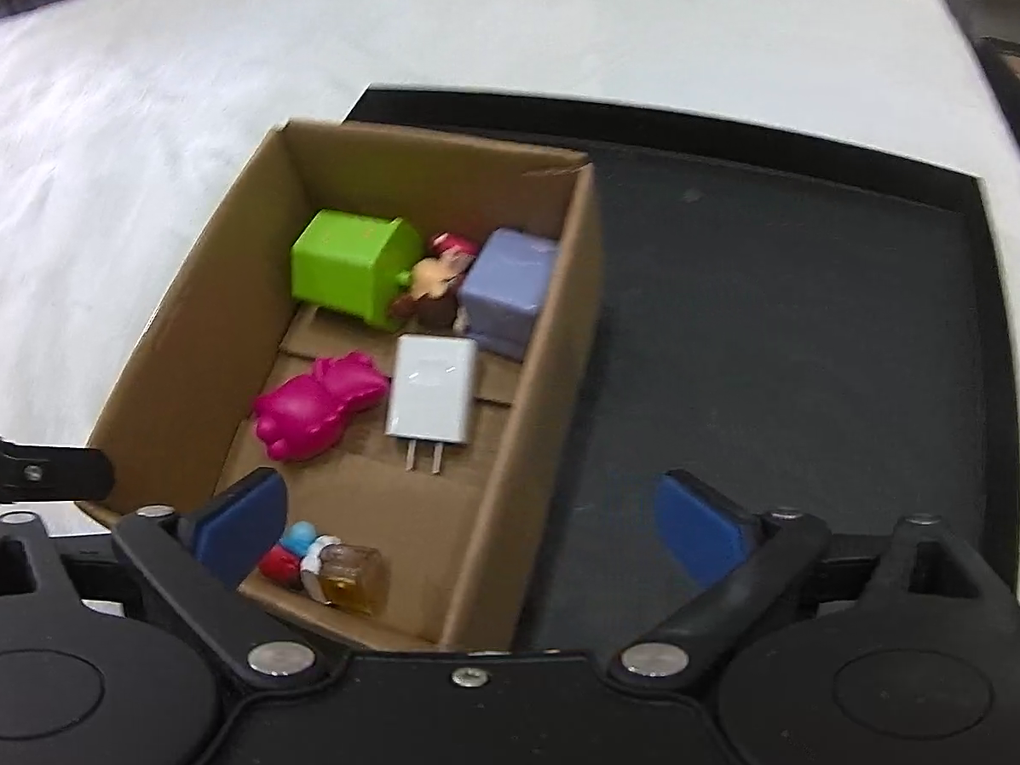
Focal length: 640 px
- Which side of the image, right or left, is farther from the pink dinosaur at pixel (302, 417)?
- right
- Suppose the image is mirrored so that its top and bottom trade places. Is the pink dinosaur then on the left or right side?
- left
